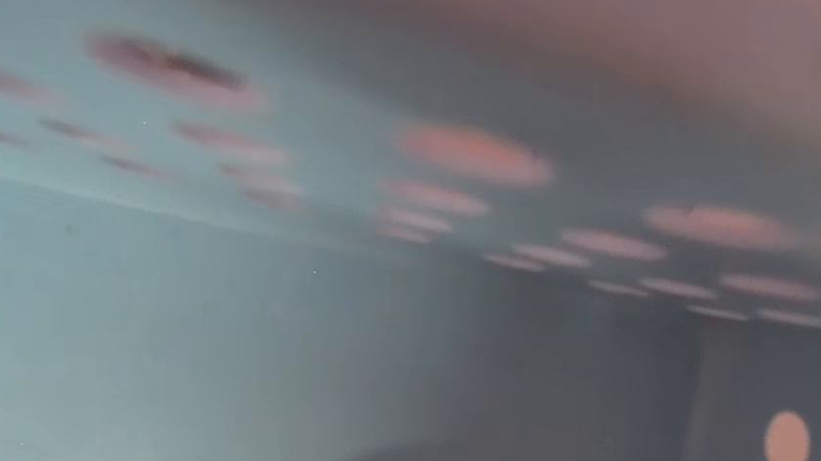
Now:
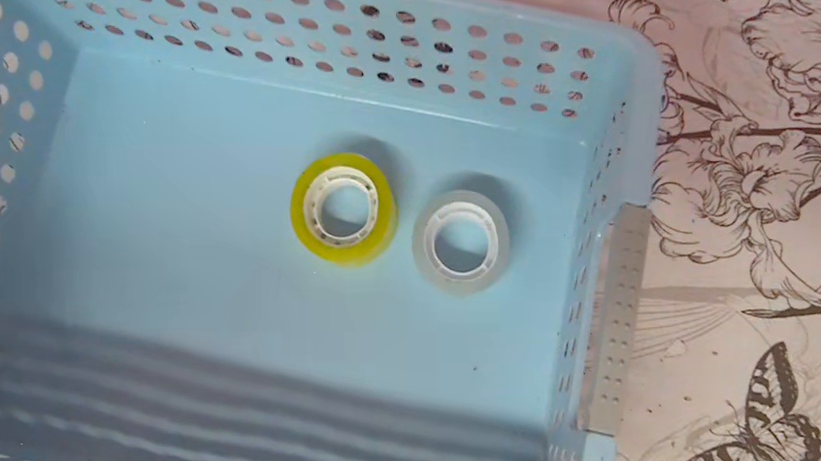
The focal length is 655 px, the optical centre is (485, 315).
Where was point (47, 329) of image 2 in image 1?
out of view
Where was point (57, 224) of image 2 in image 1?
out of view
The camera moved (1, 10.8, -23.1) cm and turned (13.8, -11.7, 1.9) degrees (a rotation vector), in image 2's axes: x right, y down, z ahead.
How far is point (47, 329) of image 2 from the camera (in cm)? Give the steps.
In image 1: out of view, so can't triangulate
Estimated depth ≈ 31.8 cm
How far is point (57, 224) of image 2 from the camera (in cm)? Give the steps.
In image 1: out of view, so can't triangulate
Estimated depth ≈ 32.5 cm
